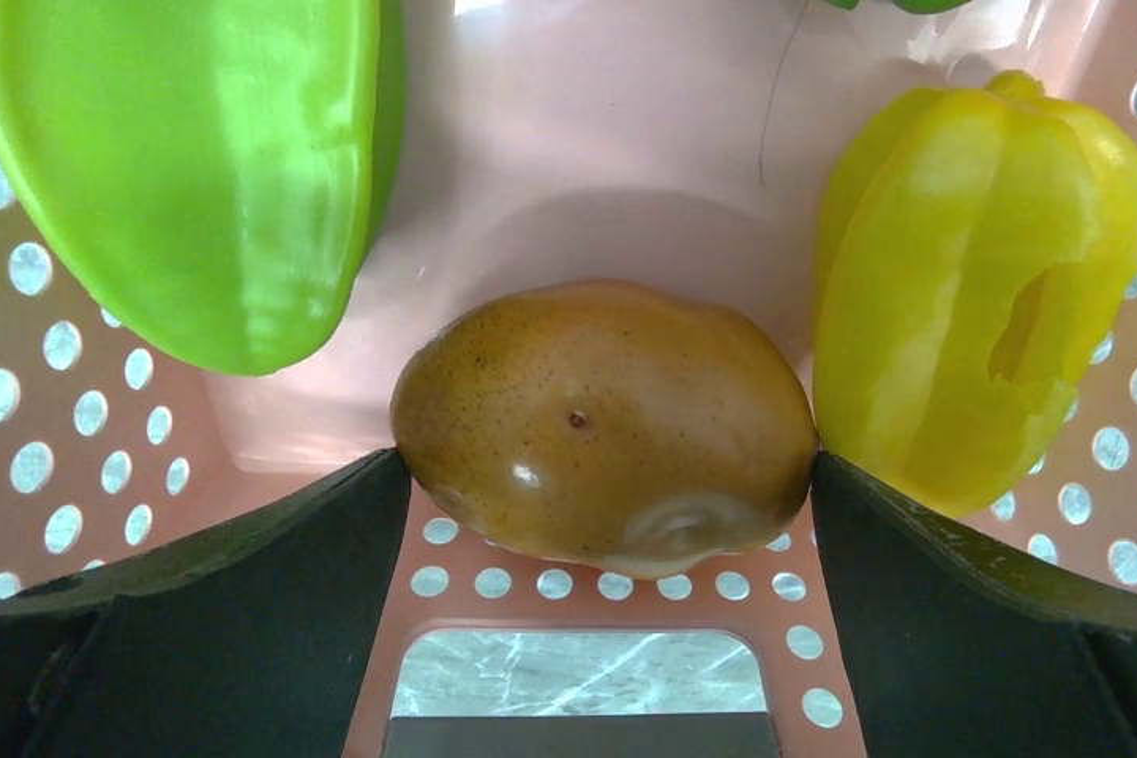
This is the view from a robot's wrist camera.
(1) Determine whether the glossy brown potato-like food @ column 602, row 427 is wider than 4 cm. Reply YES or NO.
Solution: YES.
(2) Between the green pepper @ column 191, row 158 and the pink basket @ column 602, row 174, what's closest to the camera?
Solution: The green pepper.
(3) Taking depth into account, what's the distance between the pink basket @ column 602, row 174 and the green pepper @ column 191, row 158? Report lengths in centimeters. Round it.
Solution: 8 cm.
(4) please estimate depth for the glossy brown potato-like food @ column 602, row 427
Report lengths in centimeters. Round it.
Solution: 12 cm.
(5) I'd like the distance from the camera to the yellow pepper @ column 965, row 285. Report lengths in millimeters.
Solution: 112 mm.
